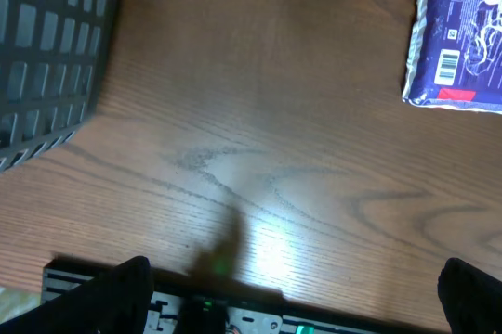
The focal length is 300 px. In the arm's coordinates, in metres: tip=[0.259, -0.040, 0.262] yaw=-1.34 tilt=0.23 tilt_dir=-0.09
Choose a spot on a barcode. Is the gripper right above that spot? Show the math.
Barcode: pixel (450, 55)
Where the gripper would land: (275, 142)
Error right in the image: about 0.168 m
Error up in the image: about 0.096 m
Image right, in the arm's axes = (cos(yaw), sin(yaw)) = (cos(-1.34), sin(-1.34)) = (0.229, -0.973)
Image up, in the arm's axes = (-sin(yaw), cos(yaw)) = (0.973, 0.229)
Move = error right * image right + error up * image up = 0.168 * (0.229, -0.973) + 0.096 * (0.973, 0.229) = (0.132, -0.141) m
Goal = tip + move = (0.259, -0.040) + (0.132, -0.141) = (0.391, -0.181) m
Distance to move = sqrt(0.132^2 + (-0.141)^2) = 0.193 m
Lined up (within 0.02 m)? 0.193 >= 0.02, so no
